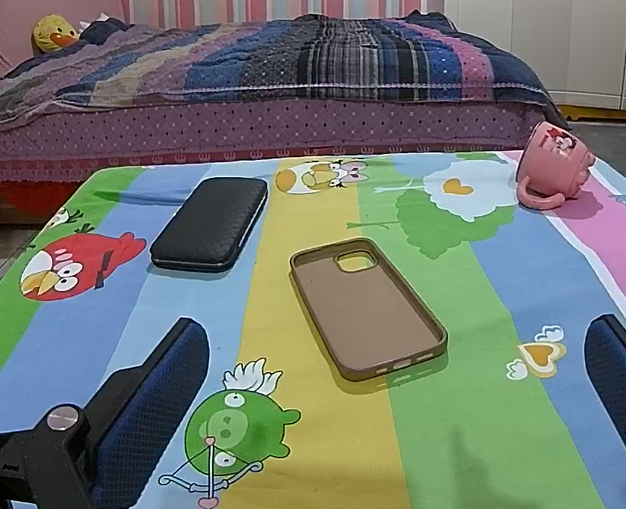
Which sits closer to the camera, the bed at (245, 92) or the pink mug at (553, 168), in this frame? Going with the pink mug.
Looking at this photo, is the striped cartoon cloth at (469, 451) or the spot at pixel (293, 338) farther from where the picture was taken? The spot at pixel (293, 338), I'd say.
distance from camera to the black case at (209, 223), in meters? Looks like 0.436 m.
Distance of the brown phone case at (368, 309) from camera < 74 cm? Yep
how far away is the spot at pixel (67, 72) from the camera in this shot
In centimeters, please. The depth is 142.2 cm.
